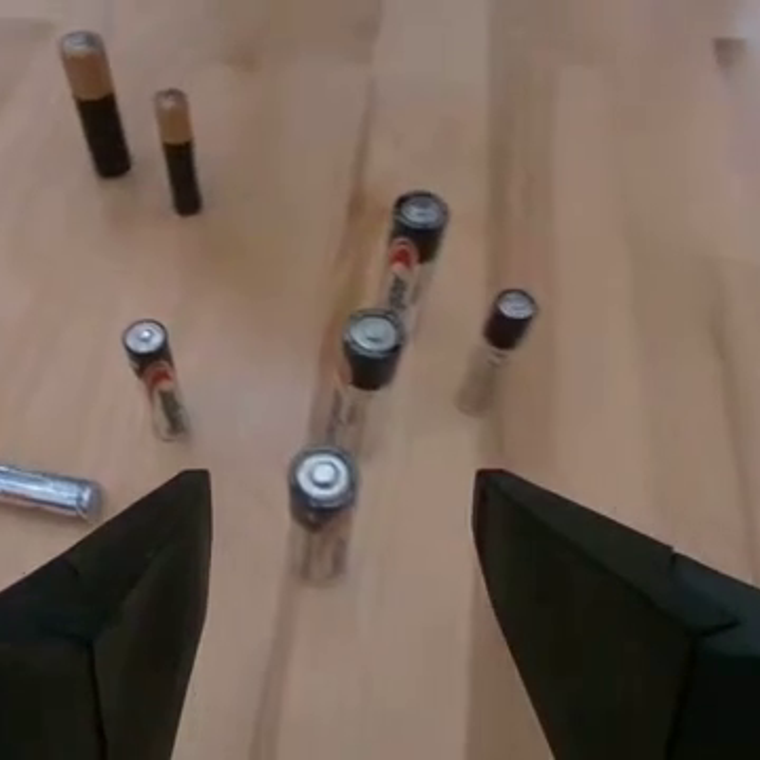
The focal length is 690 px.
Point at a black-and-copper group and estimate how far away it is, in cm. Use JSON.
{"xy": [174, 104], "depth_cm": 20.4}
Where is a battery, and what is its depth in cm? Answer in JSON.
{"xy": [144, 336], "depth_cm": 15.7}
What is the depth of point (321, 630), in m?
0.16
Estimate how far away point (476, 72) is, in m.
0.28
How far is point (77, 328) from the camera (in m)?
0.21
